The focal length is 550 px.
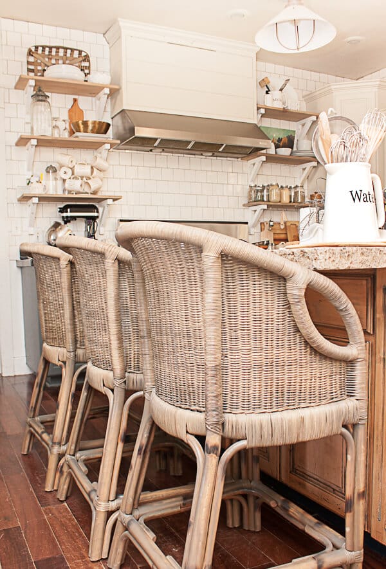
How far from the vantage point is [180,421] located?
4.00 ft

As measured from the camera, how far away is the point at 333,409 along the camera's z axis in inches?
48.2

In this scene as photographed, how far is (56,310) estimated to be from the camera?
7.36 ft

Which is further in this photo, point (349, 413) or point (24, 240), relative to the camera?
point (24, 240)

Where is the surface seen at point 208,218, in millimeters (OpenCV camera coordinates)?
(153, -636, 5355)

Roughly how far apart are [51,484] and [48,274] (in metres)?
0.83

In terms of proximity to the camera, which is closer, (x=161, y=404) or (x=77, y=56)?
(x=161, y=404)

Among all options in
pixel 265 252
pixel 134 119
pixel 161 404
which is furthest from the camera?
pixel 134 119

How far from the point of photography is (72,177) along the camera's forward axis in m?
4.56

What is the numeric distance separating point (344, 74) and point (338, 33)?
1.25m

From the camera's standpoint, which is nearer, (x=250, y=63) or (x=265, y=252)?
(x=265, y=252)

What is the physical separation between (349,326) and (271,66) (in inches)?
198

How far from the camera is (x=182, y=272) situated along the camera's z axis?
1166mm

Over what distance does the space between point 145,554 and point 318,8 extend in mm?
4381

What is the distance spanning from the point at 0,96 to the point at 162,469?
3.47 m

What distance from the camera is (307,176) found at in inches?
232

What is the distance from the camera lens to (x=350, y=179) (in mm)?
1430

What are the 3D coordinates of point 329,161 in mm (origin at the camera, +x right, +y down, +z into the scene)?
(364, -329, 1479)

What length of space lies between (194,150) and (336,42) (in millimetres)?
1698

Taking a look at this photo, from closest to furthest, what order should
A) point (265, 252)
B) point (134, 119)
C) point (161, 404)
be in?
1. point (265, 252)
2. point (161, 404)
3. point (134, 119)

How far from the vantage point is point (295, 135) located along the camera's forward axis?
5.84 m

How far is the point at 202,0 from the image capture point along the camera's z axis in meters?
4.27

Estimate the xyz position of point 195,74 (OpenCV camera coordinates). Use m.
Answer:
(0.02, -1.87, 4.93)
